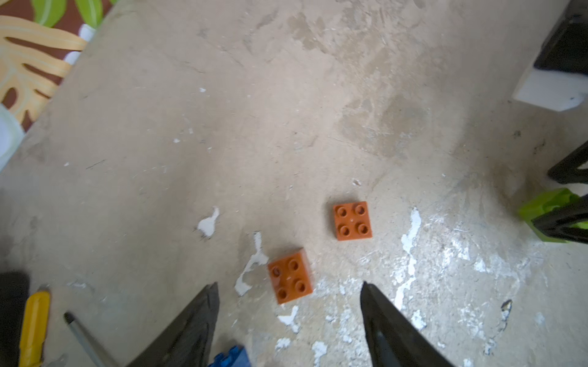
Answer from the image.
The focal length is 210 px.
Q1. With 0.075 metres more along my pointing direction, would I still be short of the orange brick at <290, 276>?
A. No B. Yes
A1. A

